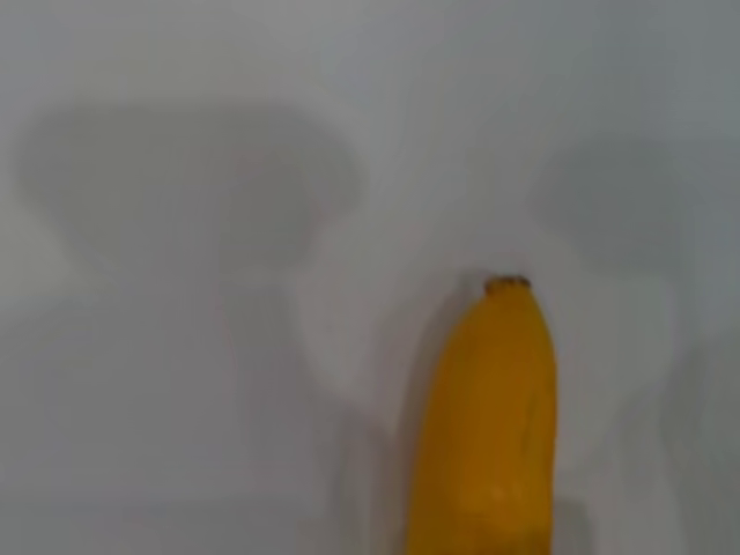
Order the surface at (x=733, y=179) and the surface at (x=515, y=471) by distance to the camera: which is closest? Answer in a sentence. Answer: The surface at (x=515, y=471) is closer to the camera.
What's the depth of the surface at (x=134, y=79) in this frame? Answer in centimeters. Answer in a sentence. Answer: It's 24 cm away.
What's the z-distance of the surface at (x=290, y=16) from the camera? Answer in centimeters. Answer in a sentence. Answer: The depth is 25 cm.
Estimate depth: the surface at (x=527, y=269). Answer in centimeters. Tell me briefly. Answer: Close to 27 cm.
How long would a straight line from the surface at (x=733, y=179) to the surface at (x=290, y=16) be? Answer in centimeters. Tell me briefly. Answer: Estimated: 19 cm.
Is the surface at (x=508, y=346) less than 10 cm out from the lens? Answer: Nope
